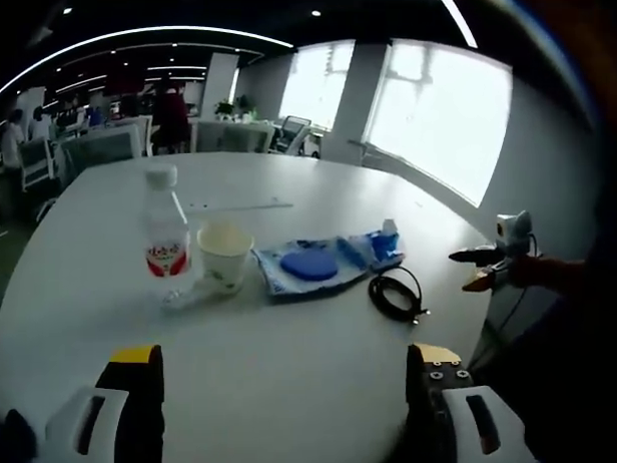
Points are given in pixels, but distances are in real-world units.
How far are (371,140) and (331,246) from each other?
9.161 ft

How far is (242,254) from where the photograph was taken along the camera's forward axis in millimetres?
240

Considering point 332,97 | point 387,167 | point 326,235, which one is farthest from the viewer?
point 332,97

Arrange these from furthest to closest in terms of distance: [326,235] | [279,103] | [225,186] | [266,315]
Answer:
[279,103]
[225,186]
[326,235]
[266,315]

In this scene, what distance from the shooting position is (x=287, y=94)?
3884 millimetres

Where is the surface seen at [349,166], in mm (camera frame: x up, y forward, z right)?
(344, 1083, 217)

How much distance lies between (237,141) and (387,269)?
3.602 feet

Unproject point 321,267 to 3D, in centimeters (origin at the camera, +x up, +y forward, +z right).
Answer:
(-6.1, 36.1, 2.2)

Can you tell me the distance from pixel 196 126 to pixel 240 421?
1563 mm

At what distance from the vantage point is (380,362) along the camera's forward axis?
9.52 inches

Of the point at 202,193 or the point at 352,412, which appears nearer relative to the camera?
the point at 352,412

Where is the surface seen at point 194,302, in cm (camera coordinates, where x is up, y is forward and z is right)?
(-9.8, 25.8, -16.0)

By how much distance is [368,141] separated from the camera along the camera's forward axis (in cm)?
276.3

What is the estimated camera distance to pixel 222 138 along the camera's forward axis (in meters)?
1.078

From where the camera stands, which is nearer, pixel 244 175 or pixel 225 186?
pixel 225 186

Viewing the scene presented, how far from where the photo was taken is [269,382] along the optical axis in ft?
0.641

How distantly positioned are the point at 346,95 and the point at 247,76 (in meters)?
3.459

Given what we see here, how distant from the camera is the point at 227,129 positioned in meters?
1.061

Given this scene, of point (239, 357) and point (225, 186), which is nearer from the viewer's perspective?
point (239, 357)

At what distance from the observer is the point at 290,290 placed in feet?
1.004

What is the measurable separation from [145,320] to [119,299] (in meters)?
0.067

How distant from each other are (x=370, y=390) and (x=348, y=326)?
0.103m

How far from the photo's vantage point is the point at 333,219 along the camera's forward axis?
0.537 metres
